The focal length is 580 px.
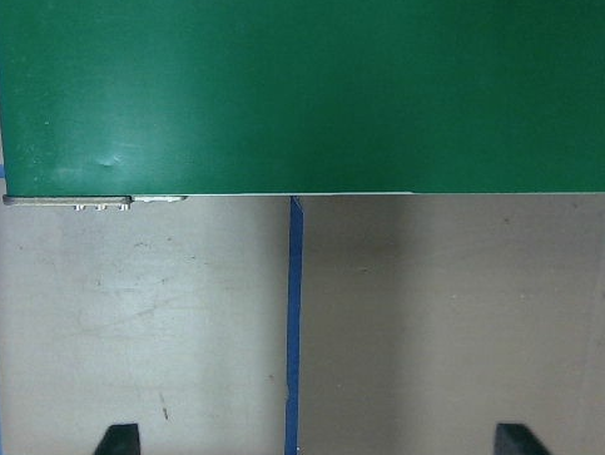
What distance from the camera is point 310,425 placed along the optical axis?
0.474 meters

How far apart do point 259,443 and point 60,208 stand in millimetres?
244

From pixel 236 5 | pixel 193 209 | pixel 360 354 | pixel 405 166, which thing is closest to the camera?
pixel 236 5

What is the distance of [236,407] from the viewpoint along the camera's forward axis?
0.467 metres

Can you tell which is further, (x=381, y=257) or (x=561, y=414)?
(x=561, y=414)

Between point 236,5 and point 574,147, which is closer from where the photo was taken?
point 236,5

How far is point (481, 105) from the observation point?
0.363 metres

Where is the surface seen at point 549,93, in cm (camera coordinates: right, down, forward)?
(15.2, -8.2, 36.4)

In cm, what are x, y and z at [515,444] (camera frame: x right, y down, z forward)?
(4.9, 5.0, 13.5)

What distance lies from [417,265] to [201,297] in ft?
0.557

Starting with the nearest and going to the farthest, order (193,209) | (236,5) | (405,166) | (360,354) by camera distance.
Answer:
(236,5), (405,166), (193,209), (360,354)

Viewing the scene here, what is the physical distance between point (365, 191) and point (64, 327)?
25.9 centimetres

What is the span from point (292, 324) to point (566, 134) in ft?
0.771

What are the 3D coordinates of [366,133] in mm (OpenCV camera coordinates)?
(39, -58, 361)

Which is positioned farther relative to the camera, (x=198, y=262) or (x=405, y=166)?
(x=198, y=262)

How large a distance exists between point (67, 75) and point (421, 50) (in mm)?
214

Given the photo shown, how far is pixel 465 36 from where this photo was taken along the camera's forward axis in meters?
0.354

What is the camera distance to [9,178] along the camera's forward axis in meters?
0.353

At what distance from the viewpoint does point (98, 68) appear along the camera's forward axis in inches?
13.54

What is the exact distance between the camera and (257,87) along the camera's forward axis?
352 mm

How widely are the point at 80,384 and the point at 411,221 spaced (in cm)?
29.0

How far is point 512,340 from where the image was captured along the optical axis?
0.471 meters

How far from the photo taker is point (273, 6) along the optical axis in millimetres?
344
